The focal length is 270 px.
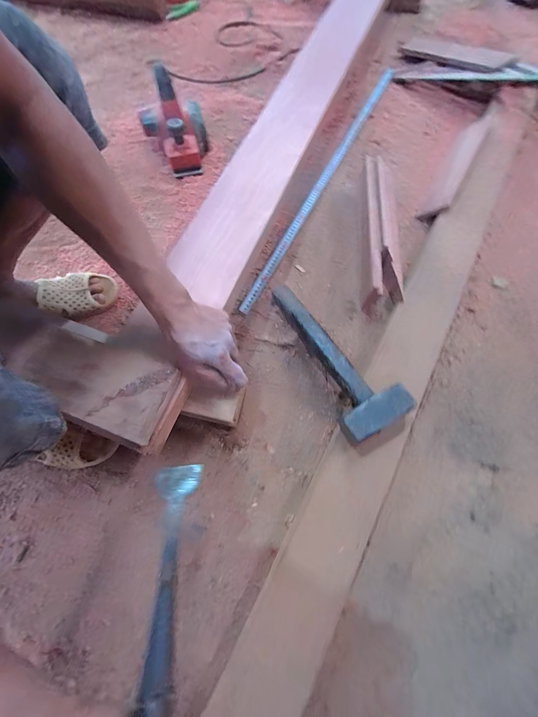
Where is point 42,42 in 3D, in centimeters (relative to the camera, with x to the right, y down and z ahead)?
(-24.1, -33.6, 28.8)

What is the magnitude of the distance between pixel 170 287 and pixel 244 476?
329mm

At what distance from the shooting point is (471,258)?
1.972 ft

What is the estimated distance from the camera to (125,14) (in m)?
1.01

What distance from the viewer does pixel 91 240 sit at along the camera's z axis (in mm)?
320

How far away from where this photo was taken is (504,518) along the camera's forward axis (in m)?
0.45

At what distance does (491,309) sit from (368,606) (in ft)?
1.96

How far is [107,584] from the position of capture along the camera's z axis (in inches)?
16.32

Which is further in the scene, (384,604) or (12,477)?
(12,477)

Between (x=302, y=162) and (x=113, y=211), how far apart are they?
598 millimetres

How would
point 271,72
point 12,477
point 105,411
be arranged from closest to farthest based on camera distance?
point 105,411 → point 12,477 → point 271,72

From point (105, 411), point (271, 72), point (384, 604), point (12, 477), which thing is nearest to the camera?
point (105, 411)

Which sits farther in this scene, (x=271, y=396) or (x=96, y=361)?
(x=271, y=396)

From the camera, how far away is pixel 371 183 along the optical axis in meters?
0.59

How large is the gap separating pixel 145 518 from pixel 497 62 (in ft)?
4.51

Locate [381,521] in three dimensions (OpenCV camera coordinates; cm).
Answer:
(18.5, 26.9, 44.5)

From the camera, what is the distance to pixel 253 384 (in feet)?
1.70

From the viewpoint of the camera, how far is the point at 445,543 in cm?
44.1

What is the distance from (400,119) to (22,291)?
1.04 metres

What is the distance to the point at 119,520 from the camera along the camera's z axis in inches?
17.25

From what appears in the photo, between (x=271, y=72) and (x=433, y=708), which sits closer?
(x=433, y=708)

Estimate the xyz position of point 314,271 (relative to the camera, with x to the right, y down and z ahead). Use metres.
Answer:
(0.103, -0.194, 0.605)

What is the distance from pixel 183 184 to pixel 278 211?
0.804 ft
